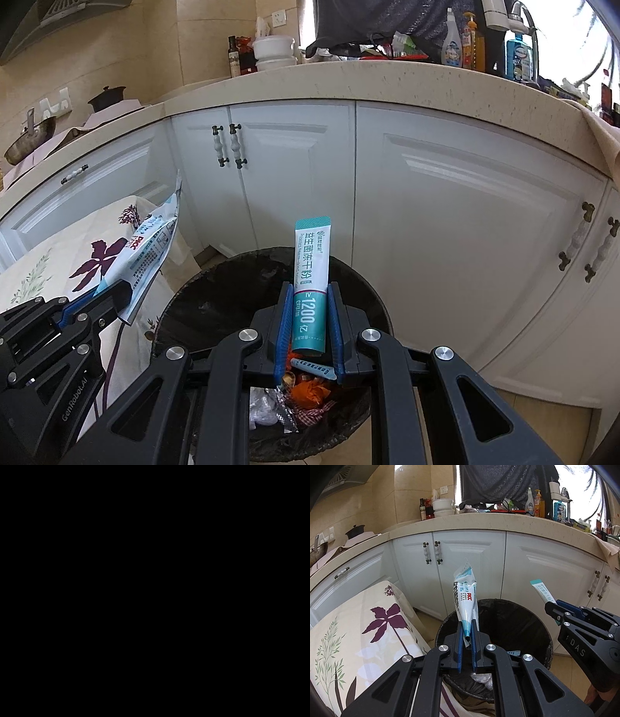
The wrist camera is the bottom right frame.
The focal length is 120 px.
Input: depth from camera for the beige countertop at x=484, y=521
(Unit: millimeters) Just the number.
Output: 350
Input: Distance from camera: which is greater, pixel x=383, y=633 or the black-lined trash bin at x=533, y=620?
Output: black-lined trash bin at x=533, y=620
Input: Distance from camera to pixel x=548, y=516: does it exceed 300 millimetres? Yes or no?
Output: Yes
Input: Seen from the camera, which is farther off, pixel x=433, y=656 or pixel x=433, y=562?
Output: pixel x=433, y=562
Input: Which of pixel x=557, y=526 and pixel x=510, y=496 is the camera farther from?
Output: pixel x=510, y=496
